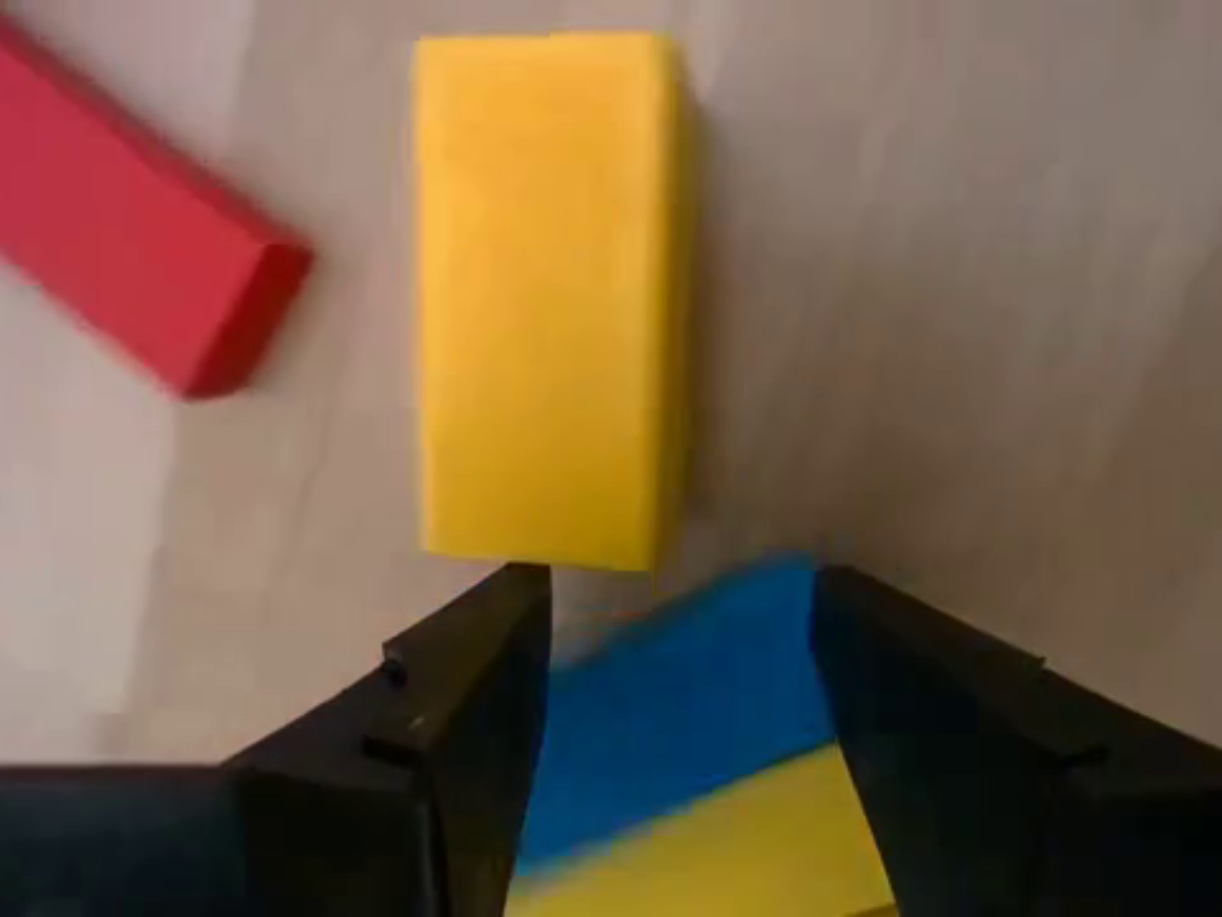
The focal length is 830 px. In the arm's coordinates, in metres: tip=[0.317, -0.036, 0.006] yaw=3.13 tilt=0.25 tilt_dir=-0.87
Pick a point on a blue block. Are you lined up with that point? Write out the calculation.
Blue block: at (673, 701)
Going straight down, the gripper lands at: (700, 585)
Offset right in the image ≈ -0.004 m
Offset up in the image ≈ -0.015 m
Image right, in the arm's axes = (cos(yaw), sin(yaw)) = (cos(3.13), sin(3.13)) = (-1.000, 0.012)
Image up, in the arm's axes = (-sin(yaw), cos(yaw)) = (-0.012, -1.000)
Move = offset right × image right + offset up × image up = -0.004 × (-1.000, 0.012) + (-0.015) × (-0.012, -1.000) = (0.004, 0.015) m
Target = tip + move = (0.317, -0.036) + (0.004, 0.015) = (0.321, -0.021) m
Distance to move = √(0.004² + 0.015²) = 0.016 m
Lined up (within 0.02 m)? 0.016 < 0.02, so yes
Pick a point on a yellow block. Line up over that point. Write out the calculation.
Yellow block: at (551, 301)
Going straight down, the gripper lands at: (700, 585)
Offset right in the image ≈ -0.015 m
Offset up in the image ≈ 0.040 m
Image right, in the arm's axes = (cos(yaw), sin(yaw)) = (cos(3.13), sin(3.13)) = (-1.000, 0.012)
Image up, in the arm's axes = (-sin(yaw), cos(yaw)) = (-0.012, -1.000)
Move = offset right × image right + offset up × image up = -0.015 × (-1.000, 0.012) + 0.040 × (-0.012, -1.000) = (0.015, -0.040) m
Target = tip + move = (0.317, -0.036) + (0.015, -0.040) = (0.332, -0.076) m
Distance to move = √(0.015² + (-0.040)²) = 0.043 m
Lined up to begin with (within 0.02 m)? 0.043 ≥ 0.02, so no
